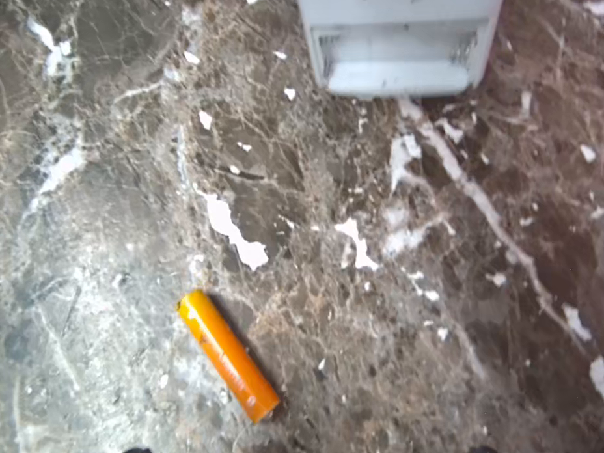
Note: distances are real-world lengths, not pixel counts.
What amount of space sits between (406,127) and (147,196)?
0.099 meters

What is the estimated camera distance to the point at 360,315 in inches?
5.85

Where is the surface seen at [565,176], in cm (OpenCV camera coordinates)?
(9.8, -1.7, 16.2)

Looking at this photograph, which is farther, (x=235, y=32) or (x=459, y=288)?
(x=235, y=32)

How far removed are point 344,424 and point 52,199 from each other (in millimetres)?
125

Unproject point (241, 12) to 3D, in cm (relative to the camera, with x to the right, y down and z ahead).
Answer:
(-2.5, -8.2, 17.8)

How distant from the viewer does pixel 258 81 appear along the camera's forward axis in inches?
6.71

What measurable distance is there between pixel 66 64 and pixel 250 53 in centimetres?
7.2

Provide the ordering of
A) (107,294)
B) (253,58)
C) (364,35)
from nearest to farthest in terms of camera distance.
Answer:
(364,35)
(107,294)
(253,58)

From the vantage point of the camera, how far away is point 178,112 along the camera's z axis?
167mm

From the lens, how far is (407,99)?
0.556 ft

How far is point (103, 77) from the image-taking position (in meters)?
0.170

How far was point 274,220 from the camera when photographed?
0.156m

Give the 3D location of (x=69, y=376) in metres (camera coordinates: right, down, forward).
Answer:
(-0.075, 0.046, 0.142)

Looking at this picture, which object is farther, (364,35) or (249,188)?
(249,188)

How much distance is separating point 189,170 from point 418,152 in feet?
0.280

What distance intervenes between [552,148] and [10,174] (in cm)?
20.1

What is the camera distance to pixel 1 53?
0.564 feet

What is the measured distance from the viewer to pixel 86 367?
143 mm

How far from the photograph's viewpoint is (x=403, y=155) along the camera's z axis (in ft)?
0.536

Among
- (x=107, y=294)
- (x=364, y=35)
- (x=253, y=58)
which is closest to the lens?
(x=364, y=35)

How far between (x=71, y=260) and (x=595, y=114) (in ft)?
0.660

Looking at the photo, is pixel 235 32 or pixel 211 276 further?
pixel 235 32
